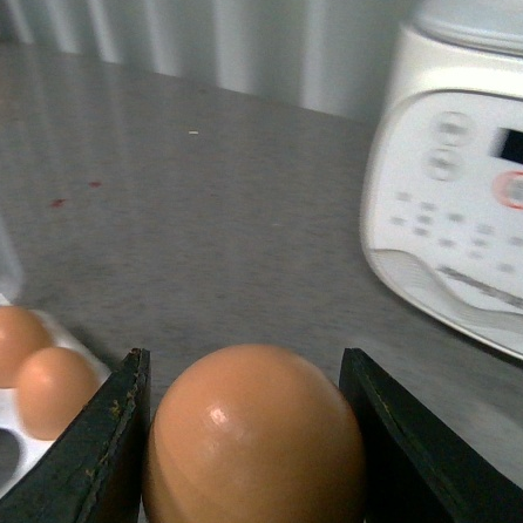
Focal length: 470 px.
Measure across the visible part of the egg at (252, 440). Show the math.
Real size ≈ 3.7 cm
Edge pixels: (148, 440), (361, 440)
Size in the image = 361 − 148 = 213 px
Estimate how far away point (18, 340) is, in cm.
25.1
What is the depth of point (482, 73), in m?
0.201
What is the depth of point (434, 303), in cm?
27.1
